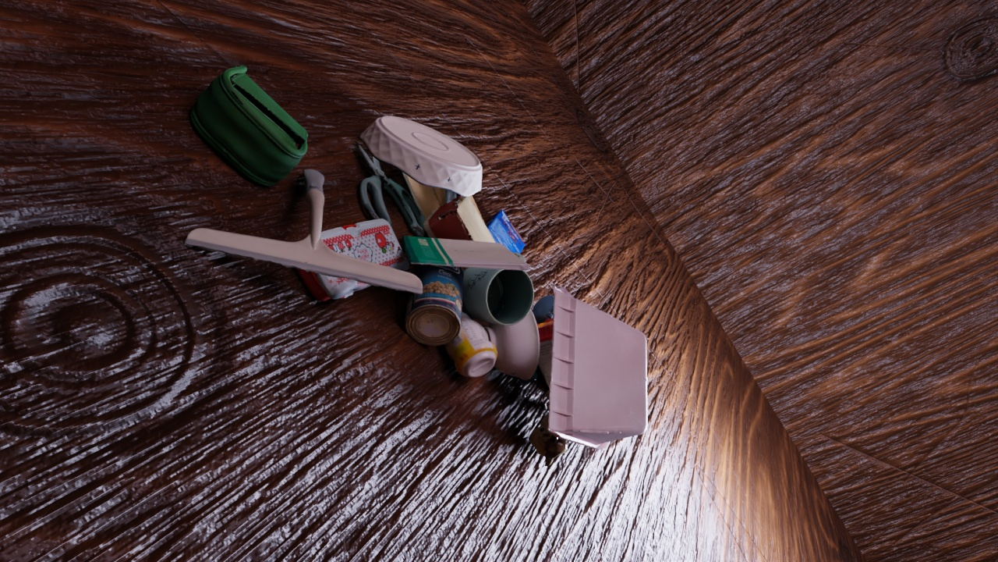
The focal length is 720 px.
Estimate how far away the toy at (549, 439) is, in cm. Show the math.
Endpoints: (539, 421), (562, 453)
Real span ≈ 6.2 cm
Apparent span = √((562 − 539)² + (453 − 421)²) = 39 px
Depth = focal length × real span ÷ apparent span = 720 × 6.2 ÷ 39 = 114.5 cm
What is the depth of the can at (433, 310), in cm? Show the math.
Endpoints: (434, 266), (434, 346)
Real span ≈ 10.9 cm
Apparent span = 346 − 266 = 80 px
Depth = focal length × real span ÷ apparent span = 720 × 10.9 ÷ 80 = 98.1 cm
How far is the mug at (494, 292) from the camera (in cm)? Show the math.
Endpoints: (463, 295), (533, 295)
Real span ≈ 10.3 cm
Apparent span = 533 − 463 = 70 px
Depth = focal length × real span ÷ apparent span = 720 × 10.3 ÷ 70 = 105.9 cm
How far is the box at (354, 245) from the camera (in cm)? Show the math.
Endpoints: (302, 280), (396, 235)
Real span ≈ 13.1 cm
Apparent span = √((396 − 302)² + (280 − 235)²) = 104 px
Depth = focal length × real span ÷ apparent span = 720 × 13.1 ÷ 104 = 90.7 cm
